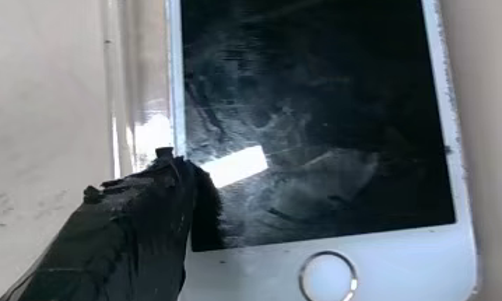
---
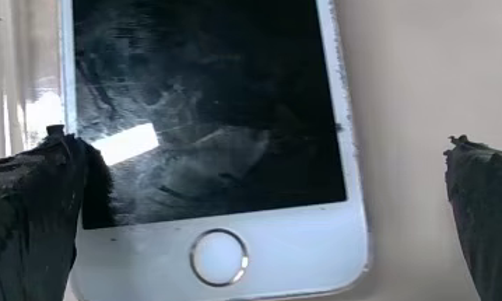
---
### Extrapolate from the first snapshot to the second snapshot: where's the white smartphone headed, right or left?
Left.

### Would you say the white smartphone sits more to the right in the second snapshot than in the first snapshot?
No.

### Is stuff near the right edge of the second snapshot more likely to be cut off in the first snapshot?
Yes.

